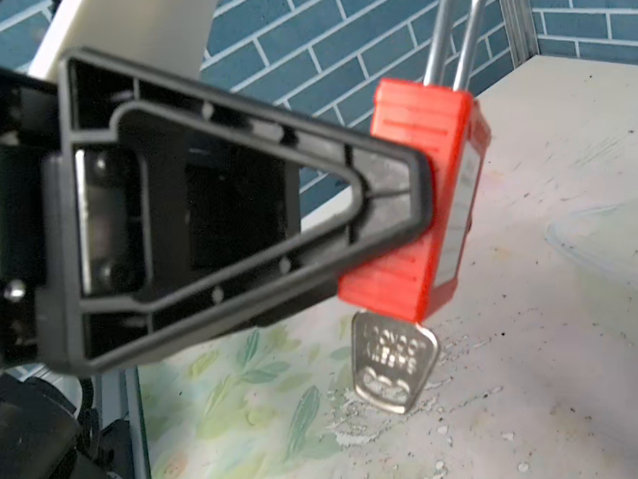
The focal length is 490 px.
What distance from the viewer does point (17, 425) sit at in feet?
1.20

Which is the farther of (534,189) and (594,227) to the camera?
(534,189)

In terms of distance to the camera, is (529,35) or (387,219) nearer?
(387,219)

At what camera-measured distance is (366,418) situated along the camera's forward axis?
0.39m

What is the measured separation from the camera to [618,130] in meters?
0.51

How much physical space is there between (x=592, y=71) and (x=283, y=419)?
57.4 cm

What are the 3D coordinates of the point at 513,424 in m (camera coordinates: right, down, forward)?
(0.138, 0.121, 0.325)

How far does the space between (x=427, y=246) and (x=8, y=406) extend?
0.37 metres

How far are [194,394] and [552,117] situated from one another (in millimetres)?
519

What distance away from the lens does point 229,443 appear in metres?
0.44

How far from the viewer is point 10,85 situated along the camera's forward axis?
4.61 inches

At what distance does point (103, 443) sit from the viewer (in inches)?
20.06

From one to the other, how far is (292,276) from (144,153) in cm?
4.2

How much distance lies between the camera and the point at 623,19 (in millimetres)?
616

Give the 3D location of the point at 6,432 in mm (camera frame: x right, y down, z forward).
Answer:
(-207, 123, 359)

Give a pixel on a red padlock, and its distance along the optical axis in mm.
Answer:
(447, 172), 96 mm

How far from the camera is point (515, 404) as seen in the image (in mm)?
336

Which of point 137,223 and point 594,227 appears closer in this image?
point 137,223

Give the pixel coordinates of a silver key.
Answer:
[394, 369]
